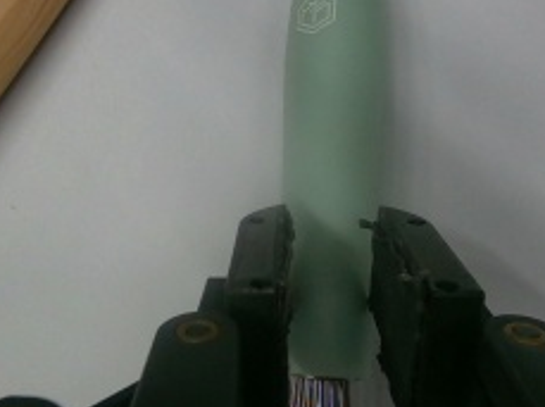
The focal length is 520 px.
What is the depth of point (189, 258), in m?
0.138
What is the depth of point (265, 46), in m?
0.146
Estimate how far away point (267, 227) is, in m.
0.096
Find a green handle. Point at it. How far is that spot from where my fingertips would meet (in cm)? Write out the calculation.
Where the fingertips would meet: pixel (320, 258), depth ≈ 11.2 cm
Green handle: pixel (334, 72), depth ≈ 10.8 cm
Ahead = object depth - fingertip depth = 10.8 - 11.2 = -0.4 cm
Right of the fingertips ≈ 0.3 cm
Down from the fingertips ≈ -3.9 cm
Distance = √(ahead² + right² + down²) = √((-0.4)² + 0.3² + (-3.9)²) = 3.9 cm
